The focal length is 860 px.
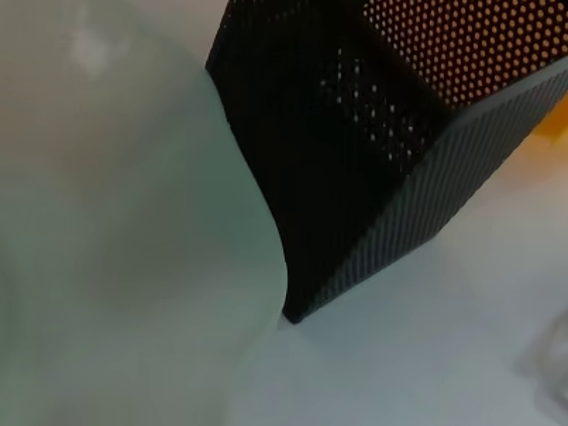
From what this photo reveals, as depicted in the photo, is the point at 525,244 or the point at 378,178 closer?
the point at 378,178

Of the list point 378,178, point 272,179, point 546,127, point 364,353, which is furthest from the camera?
point 546,127

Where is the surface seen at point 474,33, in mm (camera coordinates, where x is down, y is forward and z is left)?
(-53, 260, -56)

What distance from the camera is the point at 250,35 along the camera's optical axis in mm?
231

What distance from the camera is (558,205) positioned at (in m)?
0.34

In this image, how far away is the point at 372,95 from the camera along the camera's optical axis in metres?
0.20

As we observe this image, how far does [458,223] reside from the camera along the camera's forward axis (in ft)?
1.05

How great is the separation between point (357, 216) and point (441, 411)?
0.08 m

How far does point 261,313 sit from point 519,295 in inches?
5.06

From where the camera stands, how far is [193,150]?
0.786 ft

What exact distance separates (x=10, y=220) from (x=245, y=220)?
0.265 ft

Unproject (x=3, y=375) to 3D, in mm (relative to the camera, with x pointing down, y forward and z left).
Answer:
(45, 235, 78)

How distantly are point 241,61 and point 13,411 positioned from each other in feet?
0.37

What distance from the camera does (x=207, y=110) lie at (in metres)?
0.24

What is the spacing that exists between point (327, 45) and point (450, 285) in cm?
12.4

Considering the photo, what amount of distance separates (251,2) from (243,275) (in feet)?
0.24

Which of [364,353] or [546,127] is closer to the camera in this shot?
[364,353]

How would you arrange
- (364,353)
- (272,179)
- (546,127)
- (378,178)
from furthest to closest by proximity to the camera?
1. (546,127)
2. (364,353)
3. (272,179)
4. (378,178)

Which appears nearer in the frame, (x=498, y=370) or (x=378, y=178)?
(x=378, y=178)

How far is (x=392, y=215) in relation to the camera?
0.752 feet

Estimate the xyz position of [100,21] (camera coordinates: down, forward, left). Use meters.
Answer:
(-0.057, 0.254, 0.055)

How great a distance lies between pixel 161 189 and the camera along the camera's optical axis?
0.808 ft

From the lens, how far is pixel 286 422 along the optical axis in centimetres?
25.6
